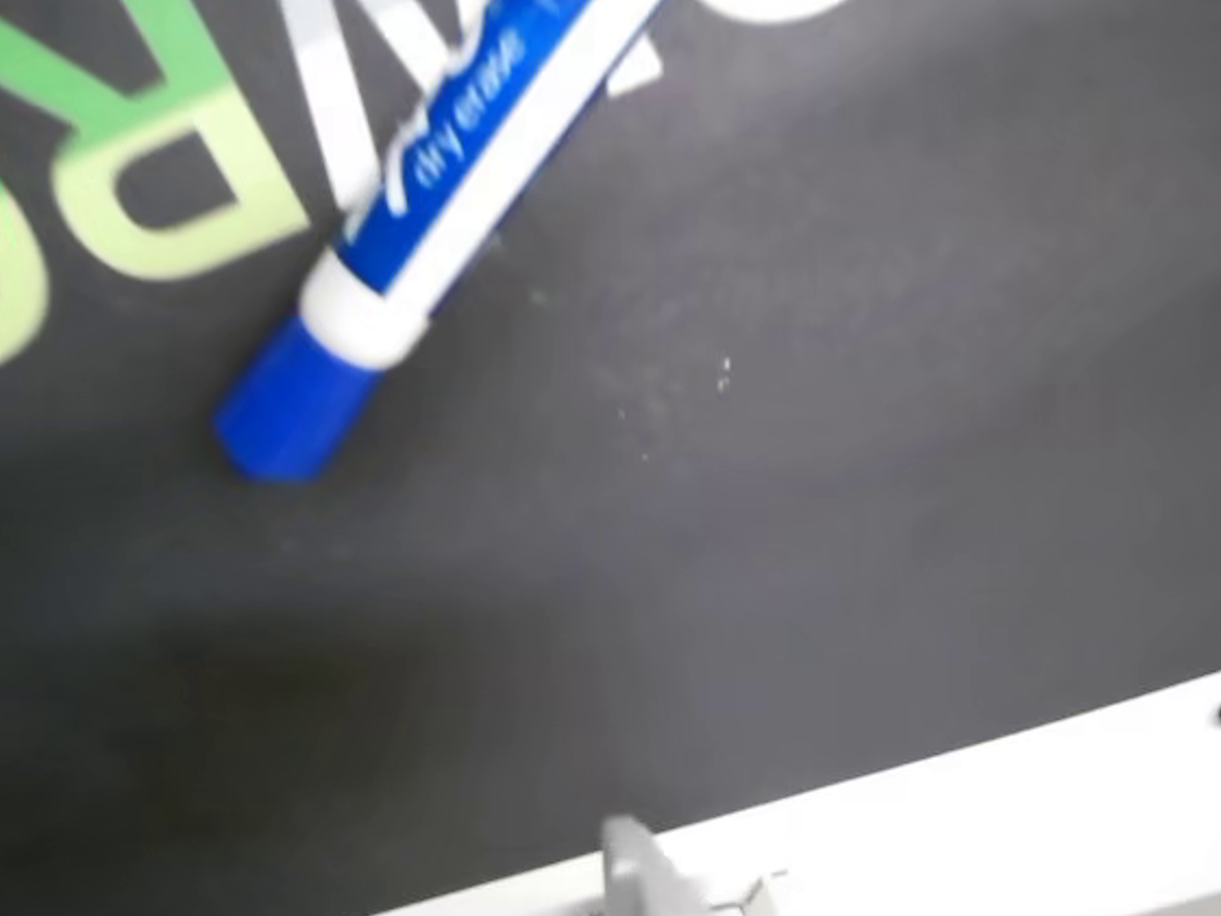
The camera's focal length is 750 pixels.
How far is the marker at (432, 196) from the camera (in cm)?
9.4
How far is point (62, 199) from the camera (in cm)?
10.7
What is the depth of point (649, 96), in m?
0.106
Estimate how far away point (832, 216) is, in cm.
11.7
